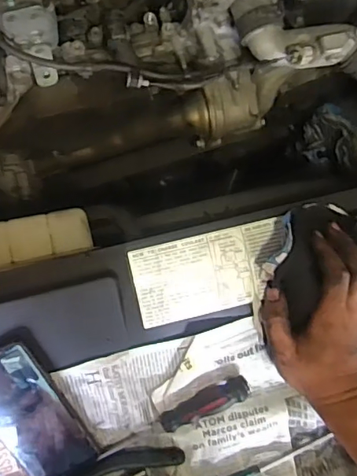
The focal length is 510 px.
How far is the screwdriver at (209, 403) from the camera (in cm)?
53.2
